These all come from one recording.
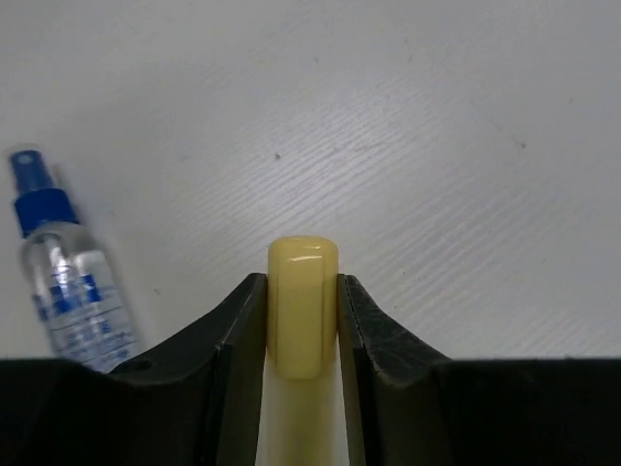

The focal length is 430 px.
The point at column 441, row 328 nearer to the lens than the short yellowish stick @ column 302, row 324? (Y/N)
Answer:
N
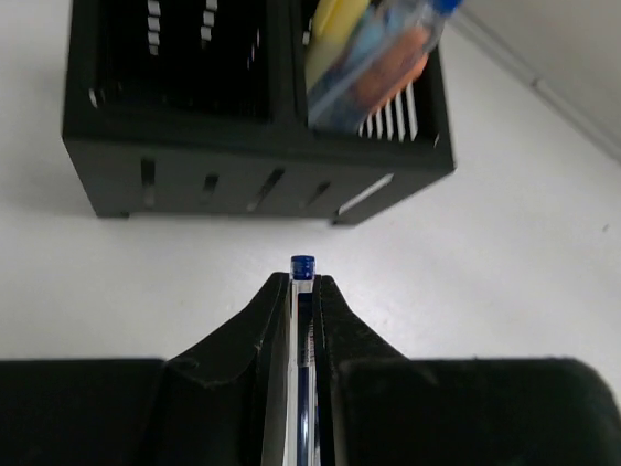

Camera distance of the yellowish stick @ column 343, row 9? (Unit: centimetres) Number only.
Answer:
21.0
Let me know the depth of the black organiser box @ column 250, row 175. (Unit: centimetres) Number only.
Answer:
21.9
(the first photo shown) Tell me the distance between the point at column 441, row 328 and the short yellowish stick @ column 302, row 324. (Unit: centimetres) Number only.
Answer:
9.8
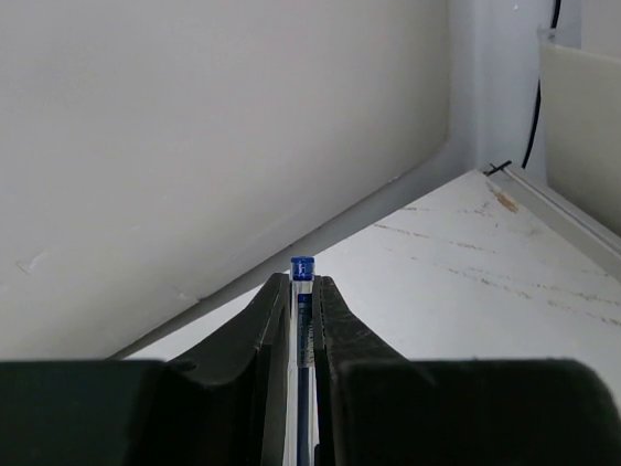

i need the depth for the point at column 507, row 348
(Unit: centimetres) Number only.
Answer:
33.1
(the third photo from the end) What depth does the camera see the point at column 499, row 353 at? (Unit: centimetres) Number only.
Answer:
20.0
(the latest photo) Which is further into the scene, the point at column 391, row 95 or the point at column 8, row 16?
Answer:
point at column 391, row 95
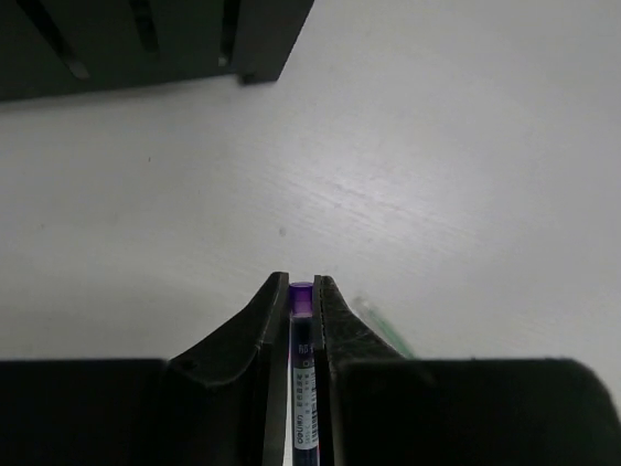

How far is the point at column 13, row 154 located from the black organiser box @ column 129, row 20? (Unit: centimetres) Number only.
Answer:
11.3
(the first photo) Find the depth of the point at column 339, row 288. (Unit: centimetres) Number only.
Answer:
12.8
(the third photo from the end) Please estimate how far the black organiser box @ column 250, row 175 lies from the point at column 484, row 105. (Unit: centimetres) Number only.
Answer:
31.3
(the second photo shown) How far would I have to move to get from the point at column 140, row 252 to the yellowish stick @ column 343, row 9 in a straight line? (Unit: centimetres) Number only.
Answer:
19.5
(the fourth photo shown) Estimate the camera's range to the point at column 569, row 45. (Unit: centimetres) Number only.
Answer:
30.4
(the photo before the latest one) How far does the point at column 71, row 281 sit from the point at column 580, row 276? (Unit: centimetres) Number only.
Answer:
44.7
